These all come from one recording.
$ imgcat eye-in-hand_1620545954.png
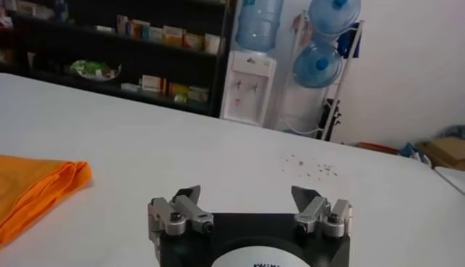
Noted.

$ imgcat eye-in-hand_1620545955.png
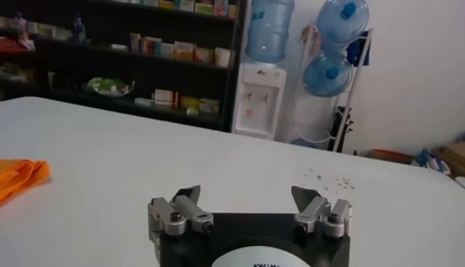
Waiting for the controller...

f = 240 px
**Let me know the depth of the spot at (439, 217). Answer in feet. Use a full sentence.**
The spot at (439, 217) appears at a camera distance of 1.4 feet.

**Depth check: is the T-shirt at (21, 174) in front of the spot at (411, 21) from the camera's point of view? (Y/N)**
Y.

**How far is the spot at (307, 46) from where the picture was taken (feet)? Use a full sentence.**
In this image, the depth of the spot at (307, 46) is roughly 4.7 feet.

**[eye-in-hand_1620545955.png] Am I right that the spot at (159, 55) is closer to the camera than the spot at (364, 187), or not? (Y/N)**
N.

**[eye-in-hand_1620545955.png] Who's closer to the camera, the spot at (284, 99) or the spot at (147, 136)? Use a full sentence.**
Looking at the spot at (284, 99) and the spot at (147, 136), what sits nearer the lens is the spot at (147, 136).

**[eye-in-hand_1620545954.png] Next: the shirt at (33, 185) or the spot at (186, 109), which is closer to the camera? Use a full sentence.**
Of the shirt at (33, 185) and the spot at (186, 109), the one in front from the camera's view is the shirt at (33, 185).

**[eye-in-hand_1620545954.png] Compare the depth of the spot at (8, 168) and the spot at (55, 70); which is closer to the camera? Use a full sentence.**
Comparing the spot at (8, 168) and the spot at (55, 70), the smaller distance from the camera belongs to the spot at (8, 168).

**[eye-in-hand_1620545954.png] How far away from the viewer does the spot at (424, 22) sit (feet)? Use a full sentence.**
The picture puts the spot at (424, 22) at a depth of 5.3 feet.

